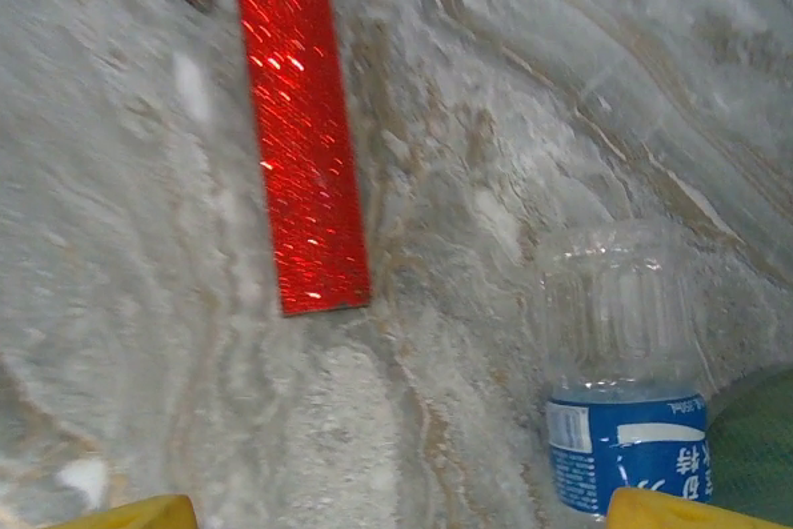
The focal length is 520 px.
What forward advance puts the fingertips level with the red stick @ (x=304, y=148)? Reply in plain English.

For the fingertips to be even with the red stick @ (x=304, y=148), the arm must advance 5.7 in.

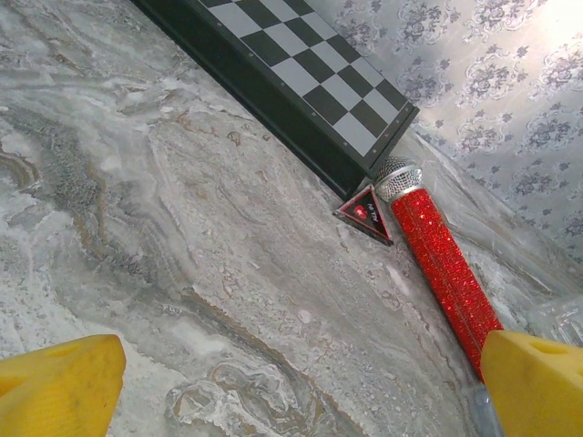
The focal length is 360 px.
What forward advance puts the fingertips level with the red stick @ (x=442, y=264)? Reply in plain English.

For the fingertips to be even with the red stick @ (x=442, y=264), the arm must advance 8.3 in.

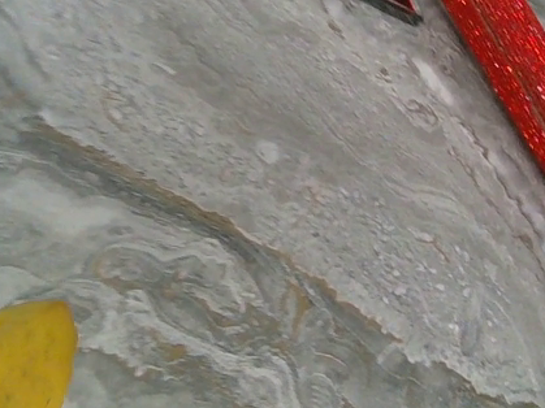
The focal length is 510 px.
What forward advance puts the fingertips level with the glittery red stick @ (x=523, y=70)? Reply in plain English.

For the fingertips to be even with the glittery red stick @ (x=523, y=70), the arm must advance 7.6 in.

